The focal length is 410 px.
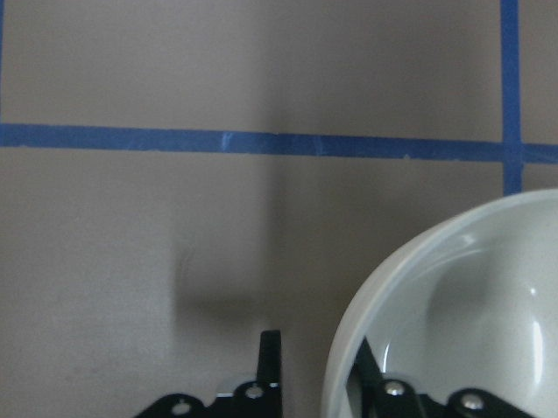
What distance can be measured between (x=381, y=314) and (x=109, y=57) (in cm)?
16.5

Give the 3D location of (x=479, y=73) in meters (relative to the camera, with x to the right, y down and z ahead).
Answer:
(0.099, -0.067, 0.200)

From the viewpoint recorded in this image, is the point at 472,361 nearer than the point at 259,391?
No

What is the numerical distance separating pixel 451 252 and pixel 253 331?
0.310 ft

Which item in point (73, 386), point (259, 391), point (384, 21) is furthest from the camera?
point (384, 21)

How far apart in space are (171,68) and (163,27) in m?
0.019

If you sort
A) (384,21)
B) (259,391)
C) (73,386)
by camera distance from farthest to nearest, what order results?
(384,21) > (73,386) > (259,391)

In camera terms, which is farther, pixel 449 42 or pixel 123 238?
pixel 449 42

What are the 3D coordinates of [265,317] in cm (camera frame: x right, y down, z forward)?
(-0.6, 4.9, 18.3)

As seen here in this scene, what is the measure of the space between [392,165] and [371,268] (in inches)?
1.95

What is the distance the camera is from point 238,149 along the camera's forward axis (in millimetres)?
184

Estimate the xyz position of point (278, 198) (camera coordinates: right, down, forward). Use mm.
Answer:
(0, -5, 186)

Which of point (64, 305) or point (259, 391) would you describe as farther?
point (64, 305)

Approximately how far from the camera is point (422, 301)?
0.187 m

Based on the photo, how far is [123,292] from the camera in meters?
0.177

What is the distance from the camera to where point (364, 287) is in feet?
0.507

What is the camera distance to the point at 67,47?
0.178 metres

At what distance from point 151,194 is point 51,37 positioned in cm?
8.1

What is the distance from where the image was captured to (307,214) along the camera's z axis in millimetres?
187

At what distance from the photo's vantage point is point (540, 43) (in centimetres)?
20.5

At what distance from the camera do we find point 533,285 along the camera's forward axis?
0.606ft

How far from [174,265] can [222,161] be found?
5.1 centimetres

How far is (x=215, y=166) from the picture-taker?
183mm
